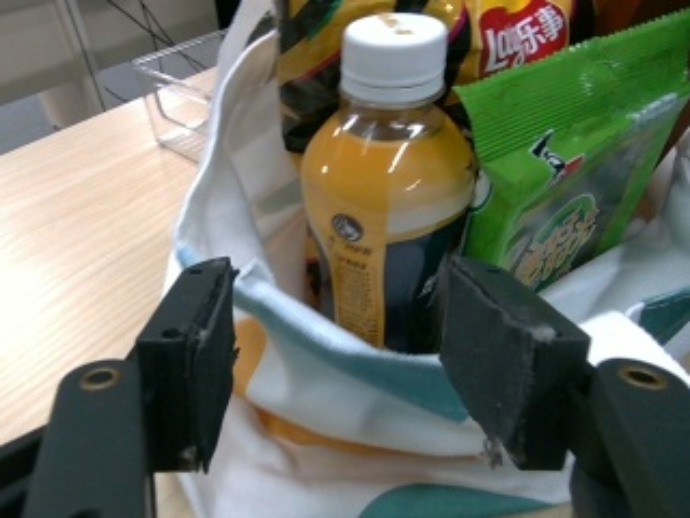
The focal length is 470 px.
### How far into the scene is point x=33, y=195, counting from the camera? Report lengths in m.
0.375 meters

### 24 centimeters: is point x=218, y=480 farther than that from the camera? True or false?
false

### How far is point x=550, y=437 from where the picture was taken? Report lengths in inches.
3.0 inches

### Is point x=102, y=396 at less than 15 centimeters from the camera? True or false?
true

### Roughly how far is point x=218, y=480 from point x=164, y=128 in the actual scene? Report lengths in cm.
36.9 centimeters

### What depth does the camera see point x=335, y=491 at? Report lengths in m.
0.190 meters

